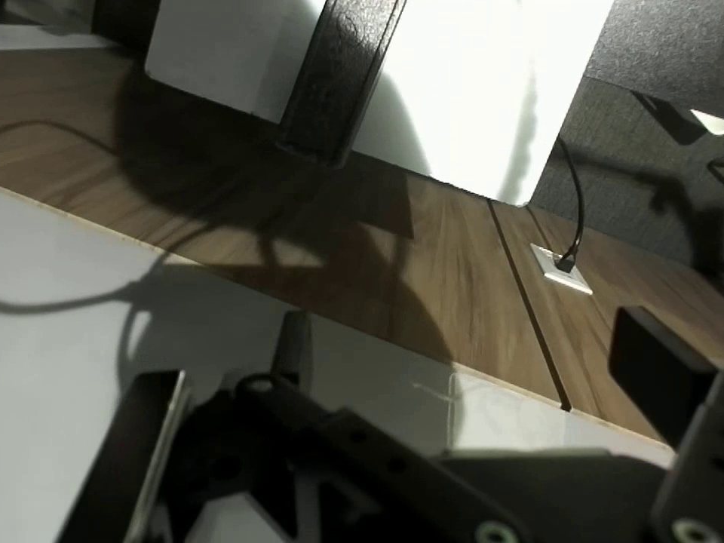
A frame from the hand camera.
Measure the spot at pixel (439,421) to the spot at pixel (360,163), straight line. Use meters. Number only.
0.74
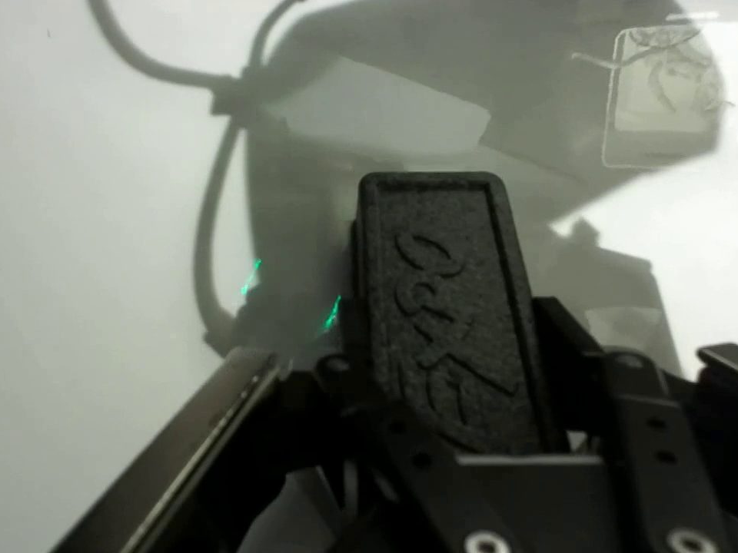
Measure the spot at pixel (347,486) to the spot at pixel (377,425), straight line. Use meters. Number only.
0.02
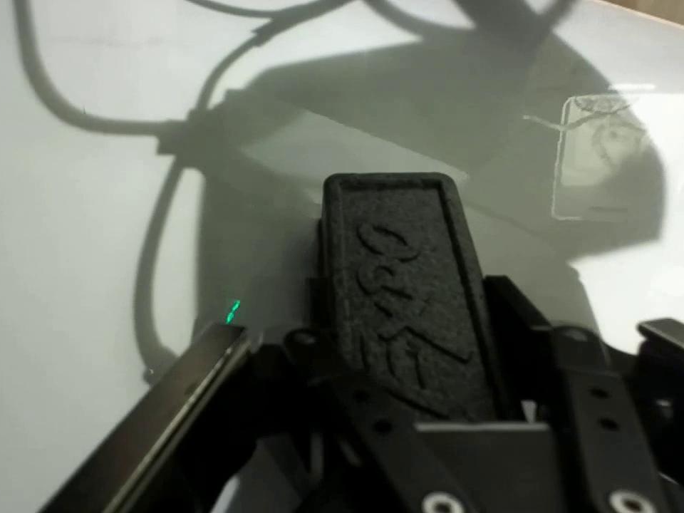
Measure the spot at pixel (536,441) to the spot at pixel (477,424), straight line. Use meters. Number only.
0.01
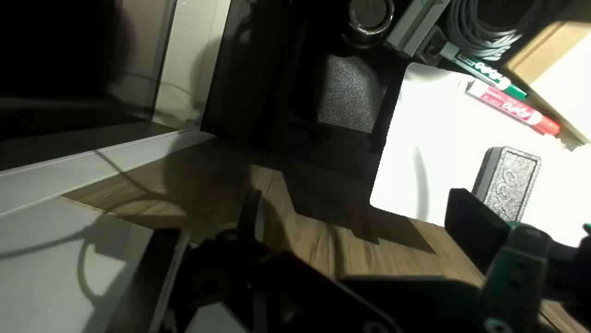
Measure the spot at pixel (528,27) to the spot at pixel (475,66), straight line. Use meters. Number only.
0.07
